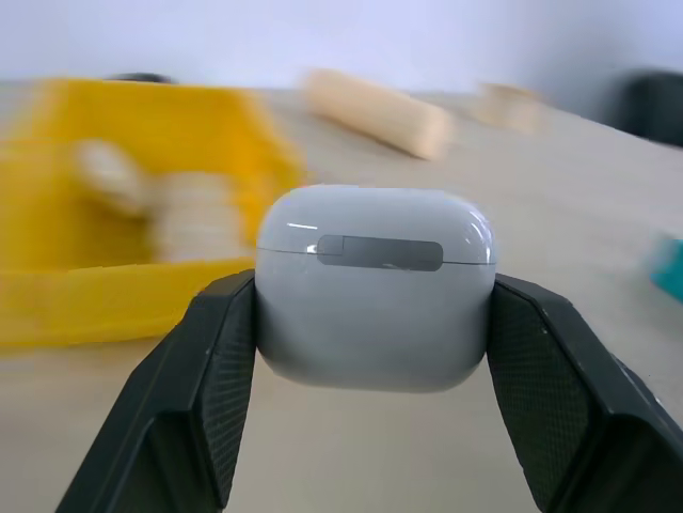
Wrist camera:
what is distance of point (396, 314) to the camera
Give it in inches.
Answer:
3.4
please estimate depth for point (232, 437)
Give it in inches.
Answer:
2.8
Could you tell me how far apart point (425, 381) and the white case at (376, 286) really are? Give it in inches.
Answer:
0.9
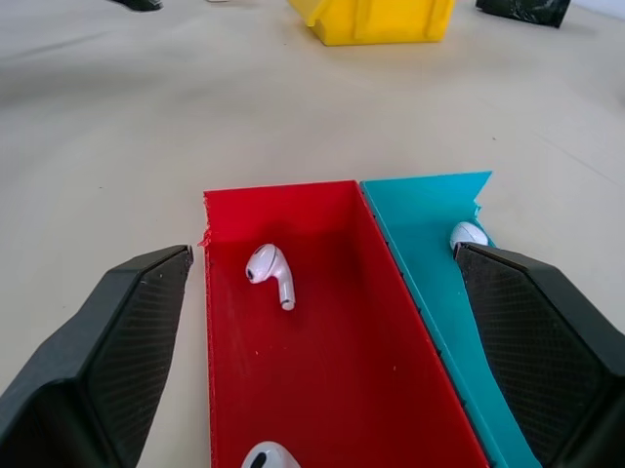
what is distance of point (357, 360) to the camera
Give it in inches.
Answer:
6.7
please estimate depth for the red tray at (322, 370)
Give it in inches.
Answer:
6.6
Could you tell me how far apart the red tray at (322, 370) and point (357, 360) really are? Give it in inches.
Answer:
0.6
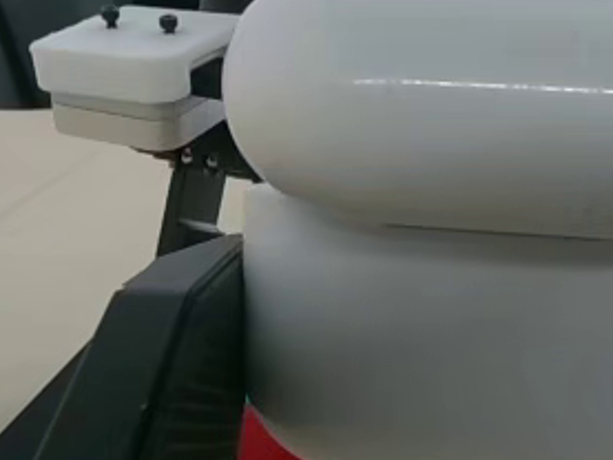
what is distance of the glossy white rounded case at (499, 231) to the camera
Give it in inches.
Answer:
3.1
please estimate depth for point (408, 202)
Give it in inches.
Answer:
3.0
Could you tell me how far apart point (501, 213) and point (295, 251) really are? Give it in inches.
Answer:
0.8
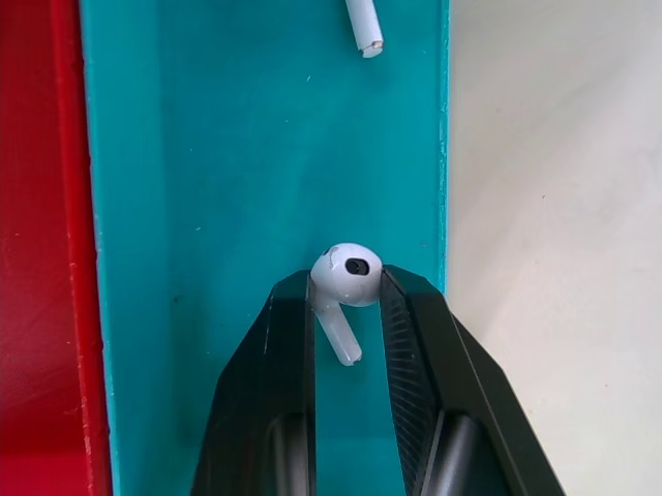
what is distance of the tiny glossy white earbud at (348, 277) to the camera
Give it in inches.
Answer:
3.7
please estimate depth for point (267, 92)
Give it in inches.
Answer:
4.7
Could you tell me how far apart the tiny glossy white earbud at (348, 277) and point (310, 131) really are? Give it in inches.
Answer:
2.0
